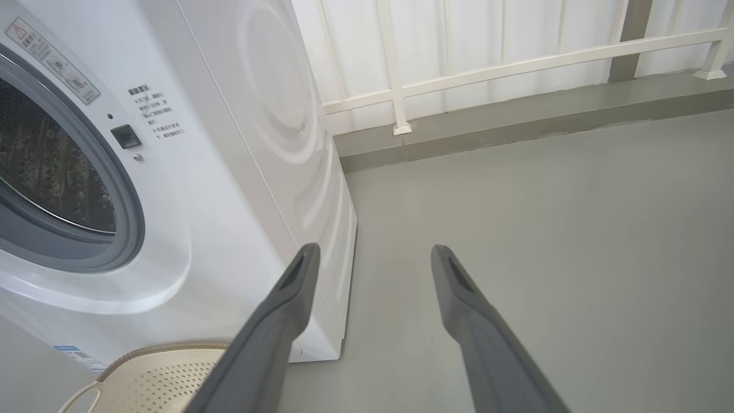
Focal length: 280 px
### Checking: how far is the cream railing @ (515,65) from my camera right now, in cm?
It's 95.4 cm away.

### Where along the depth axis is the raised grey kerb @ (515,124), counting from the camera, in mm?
Looks like 948 mm.

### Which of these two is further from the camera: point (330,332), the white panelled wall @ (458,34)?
That's the white panelled wall @ (458,34).

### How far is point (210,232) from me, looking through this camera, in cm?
Depth: 31.8 cm.

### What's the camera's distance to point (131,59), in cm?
Depth: 21.6 cm.

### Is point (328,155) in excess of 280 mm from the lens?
yes

